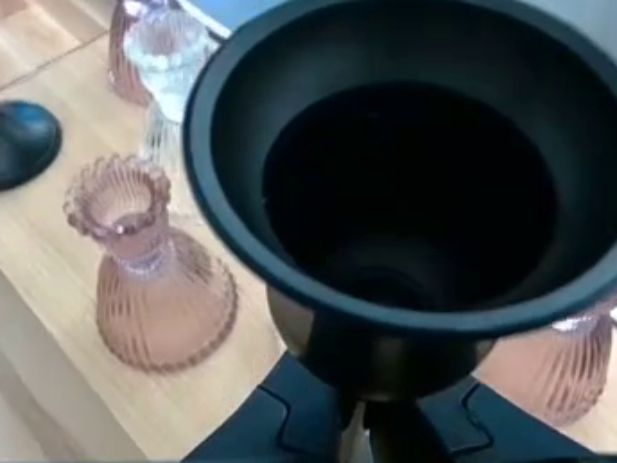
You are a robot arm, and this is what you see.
Estimate how far from the lens the spot at (4, 78) is. Tell me briefly.
Answer:
Its depth is about 456 mm.
Please give distance of the spot at (295, 96) from the spot at (142, 140). Tell me briefly.
Answer:
Somewhere around 285 mm.
Estimate, in the real 3D scene, the distance from the spot at (106, 422) to the spot at (180, 365). Tell me briefly.
Answer:
I'd say 66 mm.
Need depth of the spot at (295, 96) from the camera. Tell me briefly.
Answer:
Somewhere near 80 mm.
I want to know how far the spot at (78, 140) is from the spot at (4, 78). Tell me briefly.
Answer:
I'd say 159 mm.
Estimate the depth separation of the spot at (142, 140) relative to the spot at (180, 365). Tell me briefly.
Answer:
by 81 mm
Range to the spot at (106, 422)? Tell me briefly.
Answer:
Roughly 295 mm from the viewpoint.
